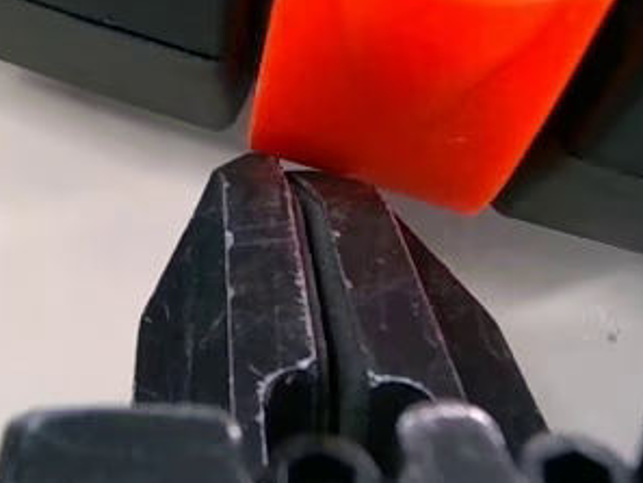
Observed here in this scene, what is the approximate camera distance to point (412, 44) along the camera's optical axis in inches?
2.76

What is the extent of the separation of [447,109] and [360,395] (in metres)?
0.027

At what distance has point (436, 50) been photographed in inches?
2.78

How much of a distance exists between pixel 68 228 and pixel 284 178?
4.3cm

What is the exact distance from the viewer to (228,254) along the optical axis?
7.2cm

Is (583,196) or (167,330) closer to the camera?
(167,330)

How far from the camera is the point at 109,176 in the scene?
115 mm

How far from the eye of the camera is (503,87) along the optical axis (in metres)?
0.075

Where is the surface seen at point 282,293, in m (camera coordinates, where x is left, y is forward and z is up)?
(0.003, 0.069, -0.004)

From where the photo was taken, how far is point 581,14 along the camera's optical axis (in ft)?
0.231

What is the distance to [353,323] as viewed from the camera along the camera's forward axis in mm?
67

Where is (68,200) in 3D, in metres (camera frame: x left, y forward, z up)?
(0.034, 0.114, 0.006)

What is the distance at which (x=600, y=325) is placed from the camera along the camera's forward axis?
4.38 inches

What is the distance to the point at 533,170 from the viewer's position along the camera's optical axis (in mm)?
96

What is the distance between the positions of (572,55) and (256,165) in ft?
0.100

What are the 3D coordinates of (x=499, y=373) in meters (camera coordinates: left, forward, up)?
(-0.013, 0.066, -0.010)

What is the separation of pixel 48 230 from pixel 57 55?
2.4 centimetres

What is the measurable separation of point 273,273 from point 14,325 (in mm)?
53

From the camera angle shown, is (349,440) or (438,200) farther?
(438,200)

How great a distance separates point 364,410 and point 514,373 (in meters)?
0.012
